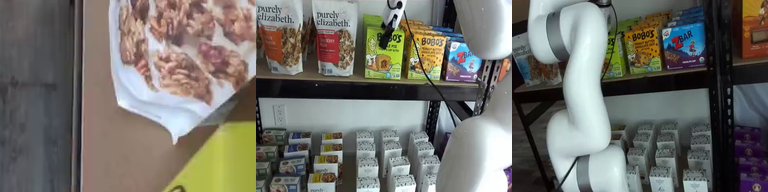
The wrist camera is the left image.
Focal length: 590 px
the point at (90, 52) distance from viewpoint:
31.0 cm
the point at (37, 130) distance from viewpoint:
106.1 cm
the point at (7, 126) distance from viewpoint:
105.8 cm
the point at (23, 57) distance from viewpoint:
112.1 cm
